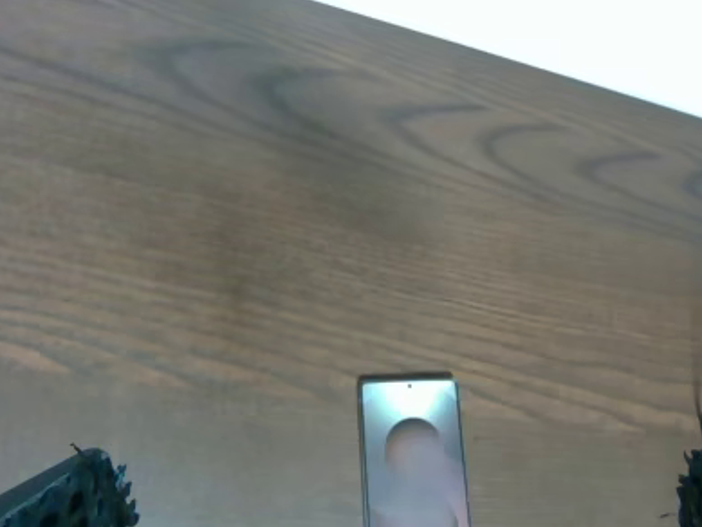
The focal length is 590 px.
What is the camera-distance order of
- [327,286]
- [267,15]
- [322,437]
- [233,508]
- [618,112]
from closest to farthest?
[233,508] < [322,437] < [327,286] < [267,15] < [618,112]

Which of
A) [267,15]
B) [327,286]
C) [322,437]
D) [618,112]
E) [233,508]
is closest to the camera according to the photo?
[233,508]

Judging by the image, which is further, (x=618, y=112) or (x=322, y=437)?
(x=618, y=112)

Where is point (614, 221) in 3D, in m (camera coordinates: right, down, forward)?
(0.253, -0.041, 0.547)

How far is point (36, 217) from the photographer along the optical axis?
16.13 inches

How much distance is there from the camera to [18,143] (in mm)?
423

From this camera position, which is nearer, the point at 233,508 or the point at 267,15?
the point at 233,508

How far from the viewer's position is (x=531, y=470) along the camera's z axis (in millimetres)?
445

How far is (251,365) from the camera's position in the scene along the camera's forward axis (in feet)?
1.362

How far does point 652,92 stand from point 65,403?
612 millimetres

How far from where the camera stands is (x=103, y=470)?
0.095 metres

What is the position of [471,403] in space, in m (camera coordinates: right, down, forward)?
(0.094, 0.109, 0.449)

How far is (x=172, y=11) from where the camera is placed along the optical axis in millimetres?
488

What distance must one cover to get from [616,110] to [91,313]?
20.66 inches

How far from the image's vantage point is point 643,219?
557 mm

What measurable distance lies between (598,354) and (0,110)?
0.499 m

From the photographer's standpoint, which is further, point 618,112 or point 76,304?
point 618,112

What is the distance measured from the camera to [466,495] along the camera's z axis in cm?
42.5

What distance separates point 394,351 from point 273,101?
22.4 centimetres

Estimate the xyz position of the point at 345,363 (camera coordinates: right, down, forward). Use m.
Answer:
(-0.003, 0.074, 0.433)

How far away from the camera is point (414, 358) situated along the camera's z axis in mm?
449

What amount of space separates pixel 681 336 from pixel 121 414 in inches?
18.81

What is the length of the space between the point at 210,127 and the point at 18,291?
0.585 feet
